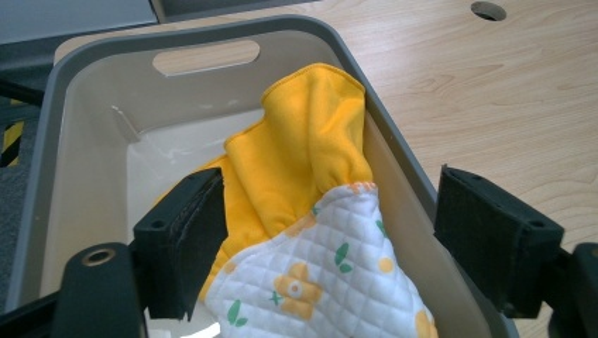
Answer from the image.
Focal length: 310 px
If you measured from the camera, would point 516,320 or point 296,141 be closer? point 296,141
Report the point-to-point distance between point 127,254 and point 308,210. 126 mm
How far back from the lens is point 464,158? 282 mm
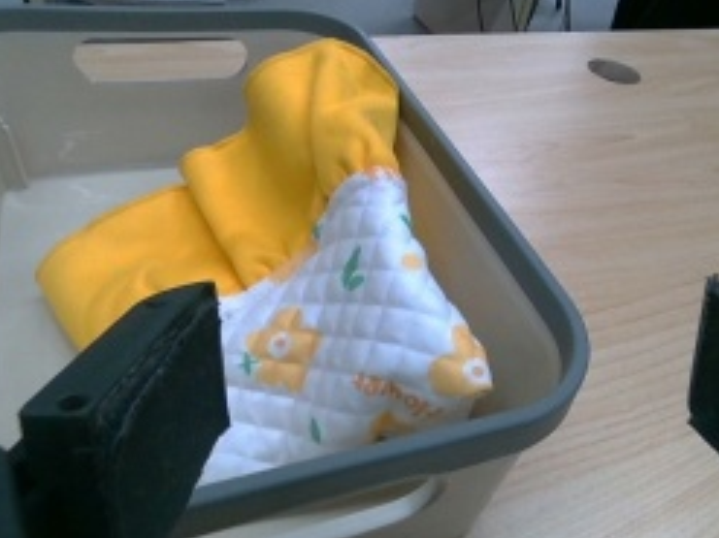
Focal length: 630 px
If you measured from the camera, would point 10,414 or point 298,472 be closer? point 298,472
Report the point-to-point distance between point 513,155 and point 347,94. 205 mm
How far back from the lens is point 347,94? 253 mm
